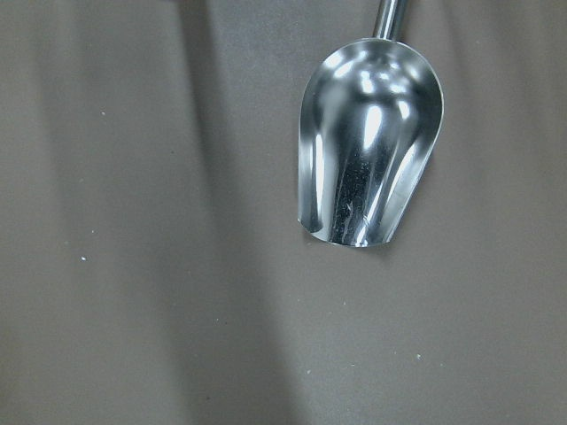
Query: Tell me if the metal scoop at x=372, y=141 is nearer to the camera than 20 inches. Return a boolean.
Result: true
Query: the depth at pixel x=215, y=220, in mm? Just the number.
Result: 324
